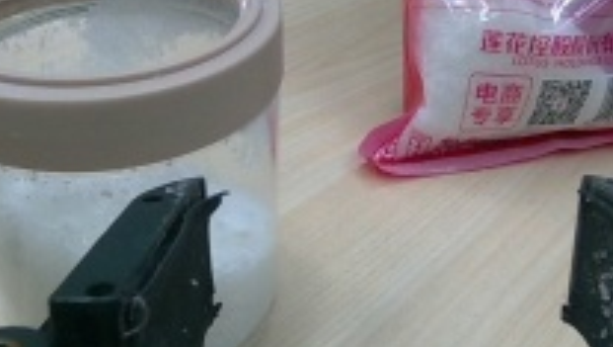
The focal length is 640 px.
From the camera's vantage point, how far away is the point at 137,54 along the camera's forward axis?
6.34 inches

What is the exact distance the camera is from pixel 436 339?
0.19 meters

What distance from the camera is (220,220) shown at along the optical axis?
14.6 cm

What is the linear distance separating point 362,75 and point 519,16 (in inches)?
3.48

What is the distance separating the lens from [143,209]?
0.296 ft

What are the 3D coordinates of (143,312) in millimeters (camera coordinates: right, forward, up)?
(-18, 72, -15)

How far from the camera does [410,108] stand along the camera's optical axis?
25.4 centimetres

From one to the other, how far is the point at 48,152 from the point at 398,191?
148 mm

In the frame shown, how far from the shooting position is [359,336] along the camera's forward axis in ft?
0.62

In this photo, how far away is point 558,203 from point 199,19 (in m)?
0.15

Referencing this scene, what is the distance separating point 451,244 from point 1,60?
5.85 inches

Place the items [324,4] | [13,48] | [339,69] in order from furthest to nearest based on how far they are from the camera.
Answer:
[324,4], [339,69], [13,48]

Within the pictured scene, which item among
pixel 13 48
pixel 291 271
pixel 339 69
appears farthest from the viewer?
pixel 339 69

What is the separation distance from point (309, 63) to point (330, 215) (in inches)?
4.41

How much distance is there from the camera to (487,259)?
21.6 centimetres

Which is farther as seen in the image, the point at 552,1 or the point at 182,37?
the point at 552,1

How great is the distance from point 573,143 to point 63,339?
0.24 meters

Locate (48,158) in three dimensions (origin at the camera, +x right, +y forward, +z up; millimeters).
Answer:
(-47, 120, 3)

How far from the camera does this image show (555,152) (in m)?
0.27

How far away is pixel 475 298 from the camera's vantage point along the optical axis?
0.664ft

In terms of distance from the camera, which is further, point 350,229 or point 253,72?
point 350,229

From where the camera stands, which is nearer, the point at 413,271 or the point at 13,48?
the point at 13,48

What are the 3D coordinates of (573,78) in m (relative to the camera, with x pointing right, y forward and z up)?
(0.102, 0.240, 0.036)
